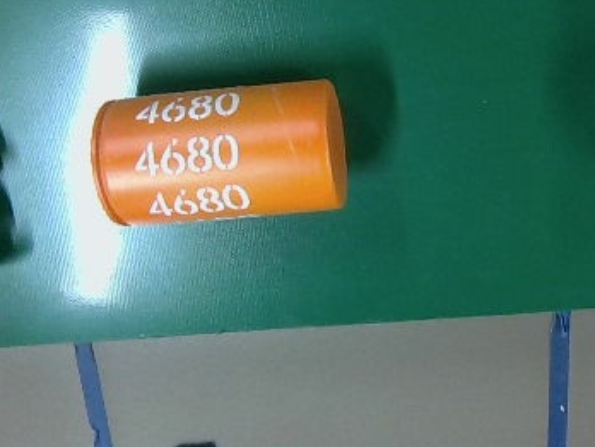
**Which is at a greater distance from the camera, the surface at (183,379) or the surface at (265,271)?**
the surface at (183,379)

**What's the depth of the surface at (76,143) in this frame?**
12.3 inches

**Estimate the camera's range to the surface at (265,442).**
17.2 inches

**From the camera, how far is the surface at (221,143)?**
10.2 inches

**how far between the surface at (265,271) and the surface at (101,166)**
3.2 inches

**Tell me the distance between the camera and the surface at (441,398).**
16.2 inches

